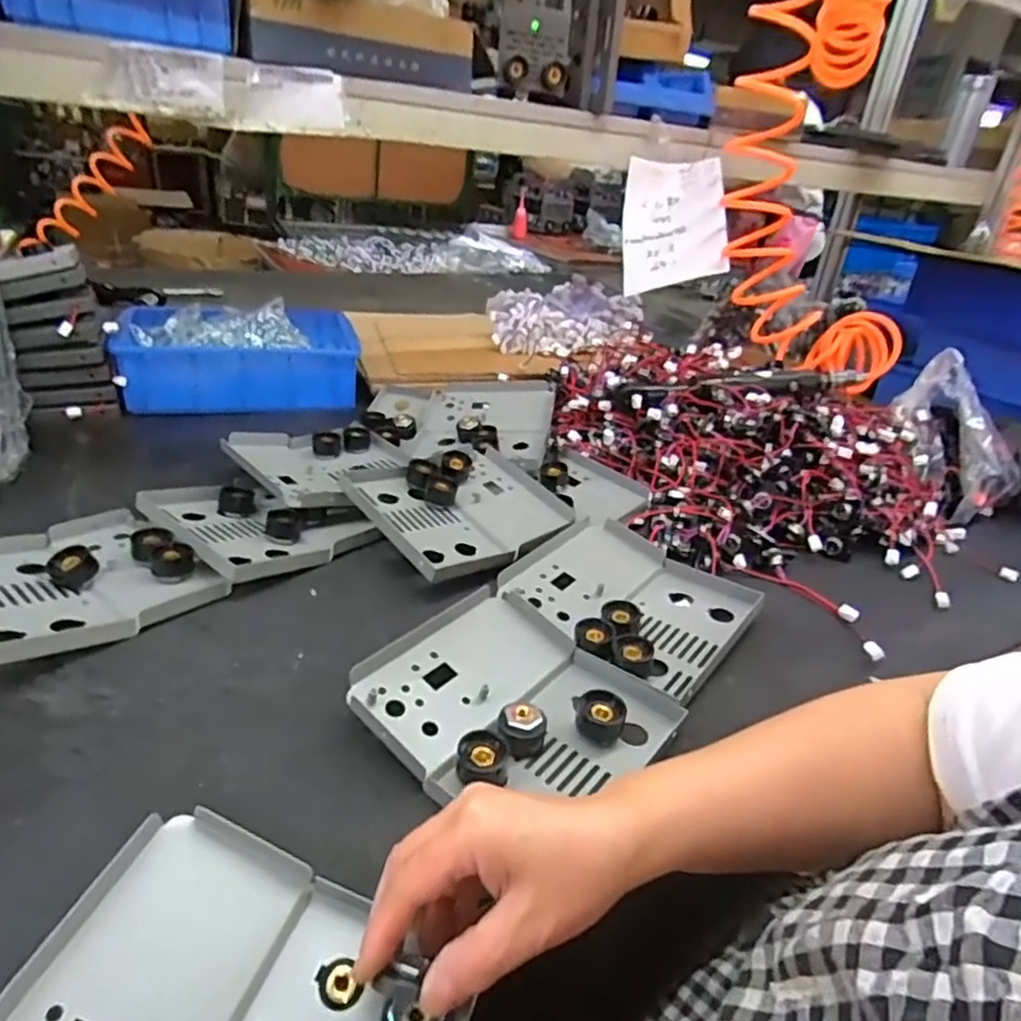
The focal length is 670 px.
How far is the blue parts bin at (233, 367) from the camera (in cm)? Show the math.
Edges: (110, 362), (360, 354)
Actual size ~ 34.3 cm
Apparent size = sqrt((360 - 110)**2 + (362 - 354)**2) = 250 px
Depth = focal length * actual size / apparent size = 670 * 34.3 / 250 = 91.9 cm
